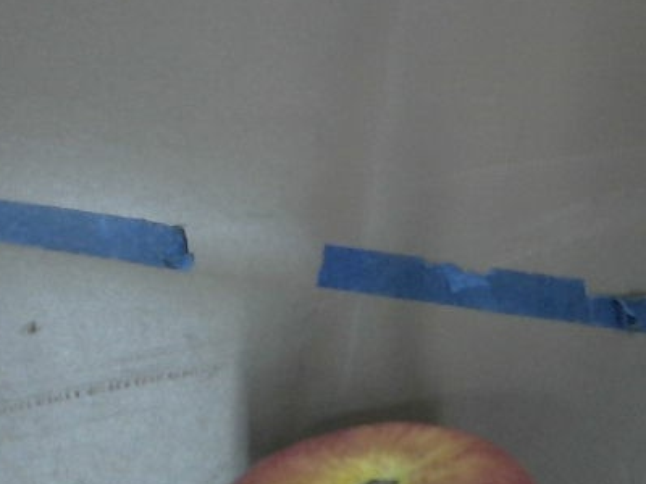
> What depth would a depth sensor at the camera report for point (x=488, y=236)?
17.0 centimetres
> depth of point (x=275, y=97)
17.0 centimetres
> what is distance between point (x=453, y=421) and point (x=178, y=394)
6.4 centimetres
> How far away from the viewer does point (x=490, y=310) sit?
17.1 centimetres
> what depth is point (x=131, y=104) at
17.2 centimetres
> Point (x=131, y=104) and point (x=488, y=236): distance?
8.6 centimetres
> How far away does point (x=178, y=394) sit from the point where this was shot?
17.5 centimetres
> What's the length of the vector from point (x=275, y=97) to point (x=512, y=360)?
8.1 centimetres
